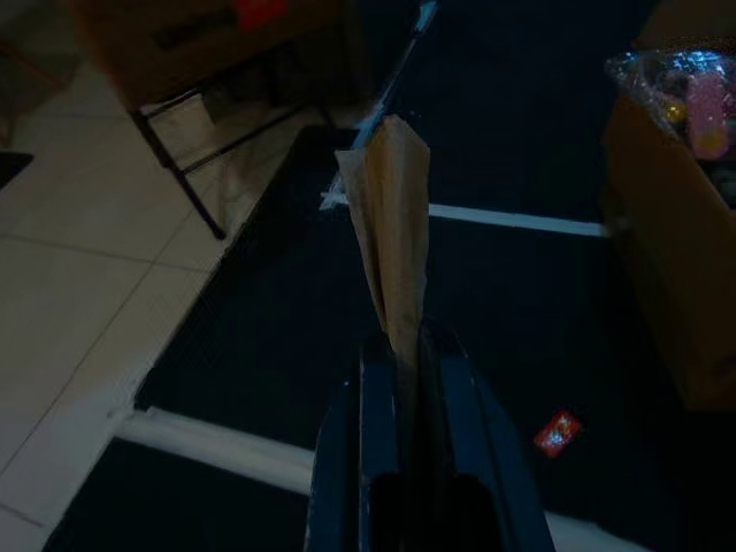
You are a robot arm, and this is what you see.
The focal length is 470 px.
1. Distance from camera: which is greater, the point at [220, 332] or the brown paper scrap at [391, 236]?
point at [220, 332]
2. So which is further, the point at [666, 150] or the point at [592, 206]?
point at [592, 206]
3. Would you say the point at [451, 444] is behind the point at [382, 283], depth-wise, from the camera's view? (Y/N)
N
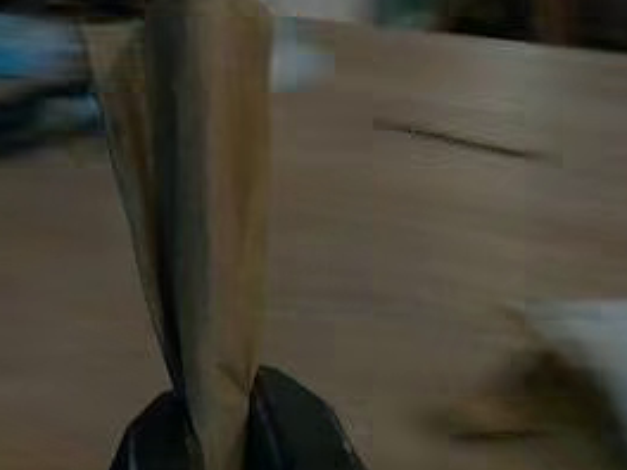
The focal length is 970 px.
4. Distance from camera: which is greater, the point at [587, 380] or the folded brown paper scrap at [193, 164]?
point at [587, 380]
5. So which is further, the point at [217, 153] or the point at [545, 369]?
point at [545, 369]
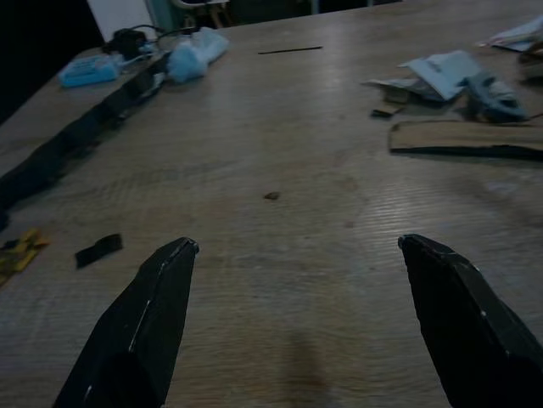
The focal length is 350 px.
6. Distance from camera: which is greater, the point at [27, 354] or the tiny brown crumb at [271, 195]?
tiny brown crumb at [271, 195]
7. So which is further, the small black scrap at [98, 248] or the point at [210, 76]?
point at [210, 76]
